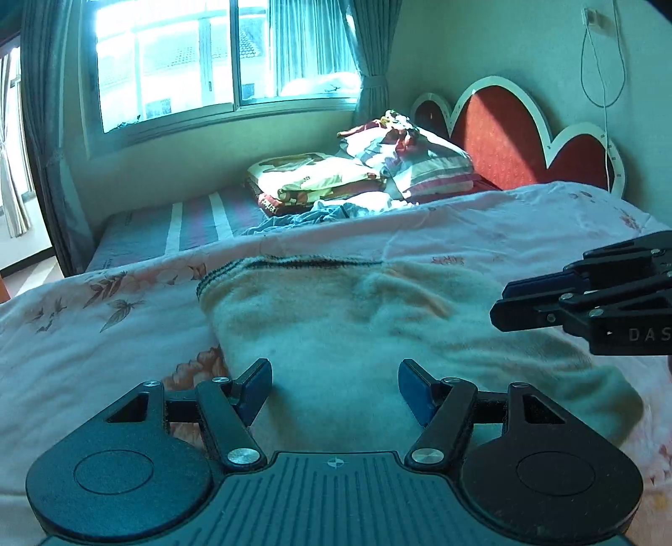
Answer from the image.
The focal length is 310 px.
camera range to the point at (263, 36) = 1.35 meters
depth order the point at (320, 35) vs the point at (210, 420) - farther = the point at (320, 35)
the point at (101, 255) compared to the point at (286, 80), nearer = the point at (101, 255)
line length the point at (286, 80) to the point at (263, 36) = 0.34 meters
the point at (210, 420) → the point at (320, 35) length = 2.17 meters
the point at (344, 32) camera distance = 1.45 meters
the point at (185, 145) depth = 1.40 meters
